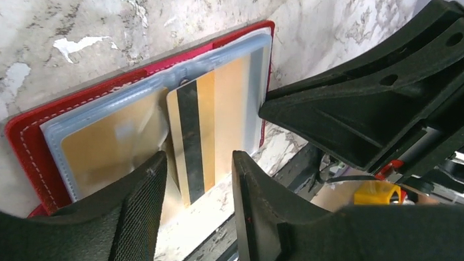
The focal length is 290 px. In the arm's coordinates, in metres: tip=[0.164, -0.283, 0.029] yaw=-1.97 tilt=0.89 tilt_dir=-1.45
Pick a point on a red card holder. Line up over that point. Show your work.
Red card holder: at (22, 132)
Spot straight below the gripper: (183, 148)
Gap right in the image ≈ -0.067 m
Gap up in the image ≈ 0.036 m
Image right, in the arm's axes = (cos(yaw), sin(yaw)) = (cos(-1.97), sin(-1.97)) = (-0.389, -0.921)
Image up, in the arm's axes = (-sin(yaw), cos(yaw)) = (0.921, -0.389)
Move = gap right · image right + gap up · image up = -0.067 · (-0.389, -0.921) + 0.036 · (0.921, -0.389) = (0.059, 0.048) m
New position = tip + move = (0.164, -0.283) + (0.059, 0.048) = (0.223, -0.235) m
Length of the move = √(0.059² + 0.048²) = 0.076 m
Lined up to begin with (within 0.02 m)? 0.076 ≥ 0.02, so no
